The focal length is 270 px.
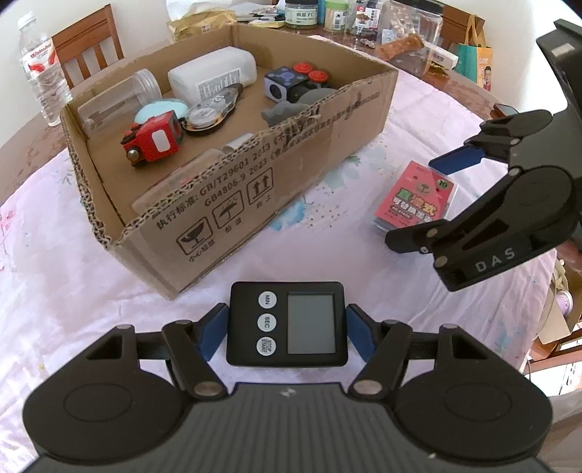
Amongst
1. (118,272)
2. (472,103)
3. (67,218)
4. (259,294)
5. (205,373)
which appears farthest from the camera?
(472,103)

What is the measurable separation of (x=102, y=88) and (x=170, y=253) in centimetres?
24.7

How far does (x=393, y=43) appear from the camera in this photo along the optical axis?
34.3 centimetres

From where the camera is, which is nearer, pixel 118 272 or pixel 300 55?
pixel 118 272

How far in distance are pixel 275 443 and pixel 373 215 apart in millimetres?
171

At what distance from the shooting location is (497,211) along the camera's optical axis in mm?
100

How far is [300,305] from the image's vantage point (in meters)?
0.149

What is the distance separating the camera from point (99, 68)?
0.745 meters

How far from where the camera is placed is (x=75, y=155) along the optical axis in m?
0.140

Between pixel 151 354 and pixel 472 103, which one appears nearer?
pixel 151 354

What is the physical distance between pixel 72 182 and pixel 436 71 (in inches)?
23.51

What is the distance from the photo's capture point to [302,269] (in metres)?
0.181

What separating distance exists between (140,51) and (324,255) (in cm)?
62.5

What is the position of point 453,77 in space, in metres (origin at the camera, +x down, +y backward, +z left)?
(-0.322, -0.375, -0.319)

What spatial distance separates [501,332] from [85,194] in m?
0.293

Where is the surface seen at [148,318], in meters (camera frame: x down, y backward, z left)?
(0.050, -0.160, 0.093)

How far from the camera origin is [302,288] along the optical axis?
0.507 feet

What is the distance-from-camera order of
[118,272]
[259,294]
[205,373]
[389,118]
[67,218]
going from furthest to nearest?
1. [389,118]
2. [67,218]
3. [118,272]
4. [259,294]
5. [205,373]

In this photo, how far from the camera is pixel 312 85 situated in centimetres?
22.6

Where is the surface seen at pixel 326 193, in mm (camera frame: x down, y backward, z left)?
(-41, -213, -31)

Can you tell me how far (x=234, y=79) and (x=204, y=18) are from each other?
308mm

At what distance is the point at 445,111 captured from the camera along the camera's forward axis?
0.294m
